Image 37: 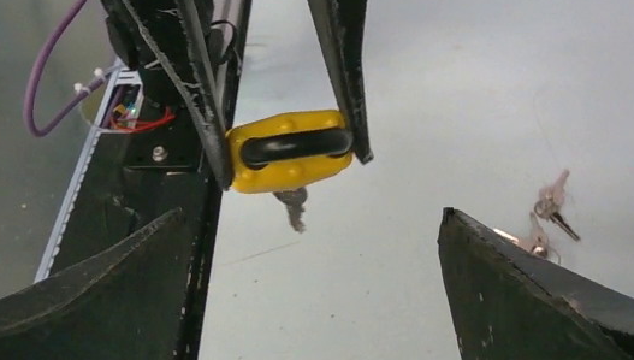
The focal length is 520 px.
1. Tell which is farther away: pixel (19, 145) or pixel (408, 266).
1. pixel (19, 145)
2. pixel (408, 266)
1
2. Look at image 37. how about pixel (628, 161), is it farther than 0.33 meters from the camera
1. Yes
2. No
1
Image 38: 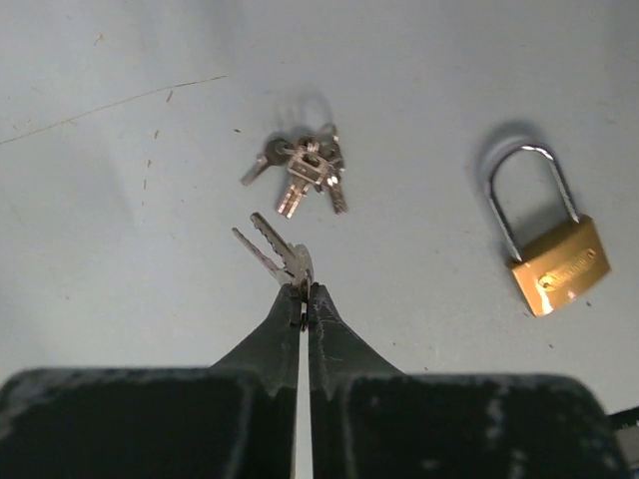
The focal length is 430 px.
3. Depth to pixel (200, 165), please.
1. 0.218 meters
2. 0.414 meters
1
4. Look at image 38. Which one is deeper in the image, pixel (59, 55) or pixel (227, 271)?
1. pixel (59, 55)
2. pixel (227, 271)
2
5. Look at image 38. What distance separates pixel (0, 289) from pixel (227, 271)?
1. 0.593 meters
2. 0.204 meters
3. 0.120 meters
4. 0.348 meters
3
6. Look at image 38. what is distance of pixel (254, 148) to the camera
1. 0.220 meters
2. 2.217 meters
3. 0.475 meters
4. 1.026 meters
1
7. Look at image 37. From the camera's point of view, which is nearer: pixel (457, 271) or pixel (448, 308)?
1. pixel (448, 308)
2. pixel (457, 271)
2
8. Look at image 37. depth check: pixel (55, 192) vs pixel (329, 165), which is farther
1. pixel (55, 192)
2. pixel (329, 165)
1
